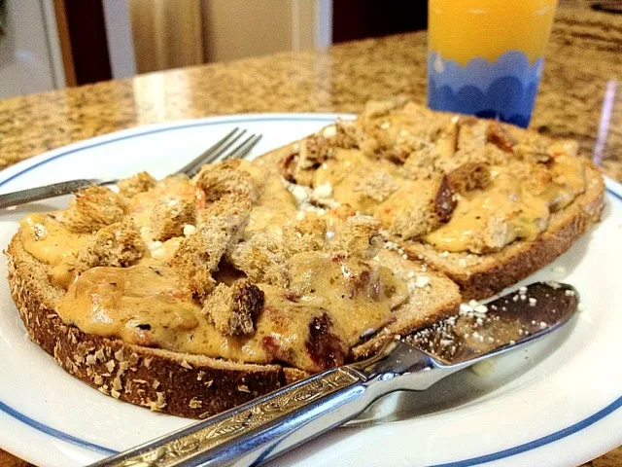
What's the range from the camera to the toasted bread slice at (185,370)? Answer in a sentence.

From the lens, the toasted bread slice at (185,370) is about 9.6 in away.

